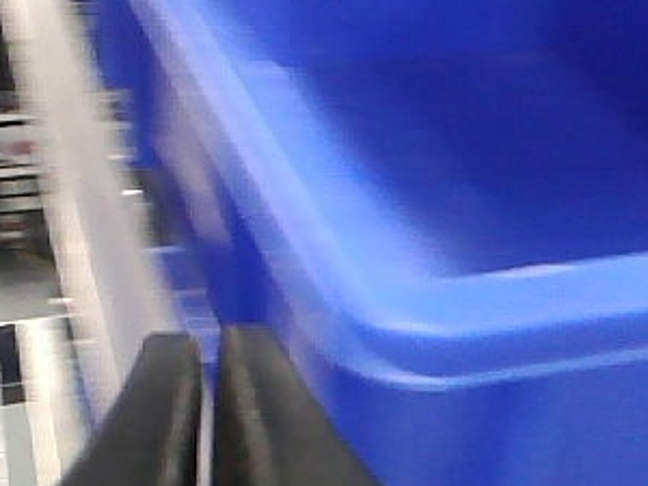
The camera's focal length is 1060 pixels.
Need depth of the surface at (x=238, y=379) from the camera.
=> 10.5 cm.
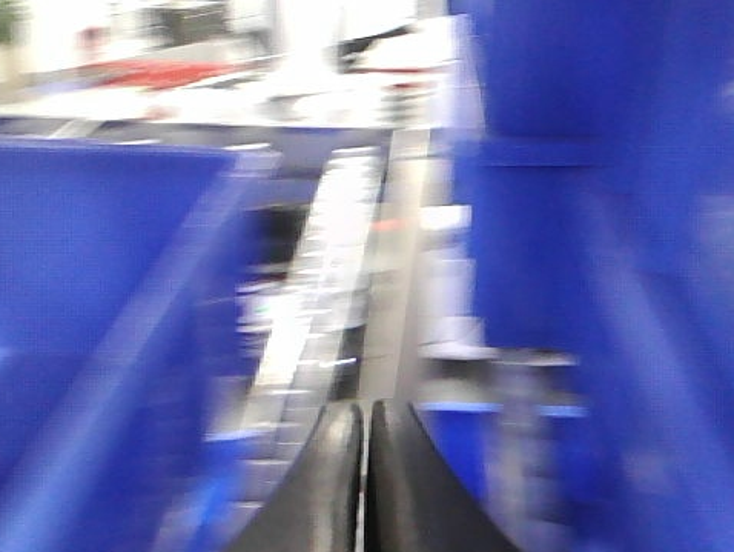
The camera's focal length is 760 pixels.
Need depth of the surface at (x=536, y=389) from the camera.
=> 53.0 cm.
